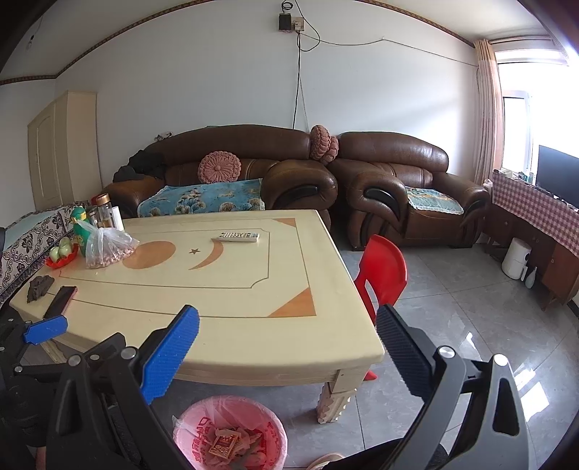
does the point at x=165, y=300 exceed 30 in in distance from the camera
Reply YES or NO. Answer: NO
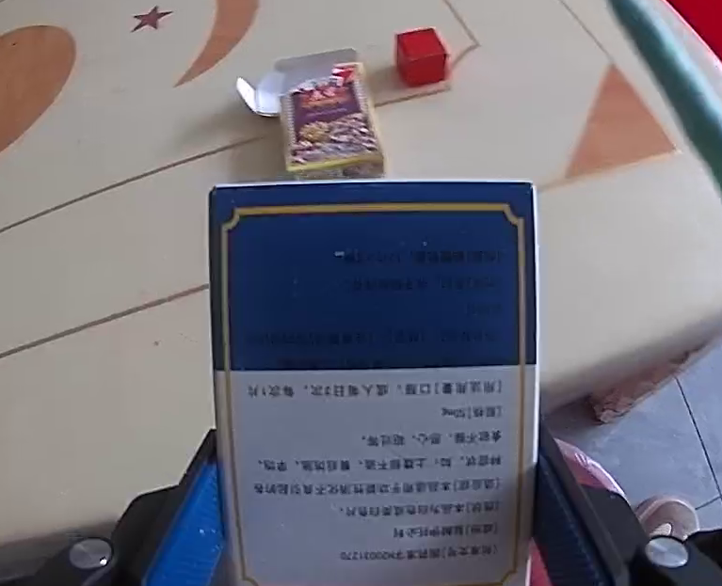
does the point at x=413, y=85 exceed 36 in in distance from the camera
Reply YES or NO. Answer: NO
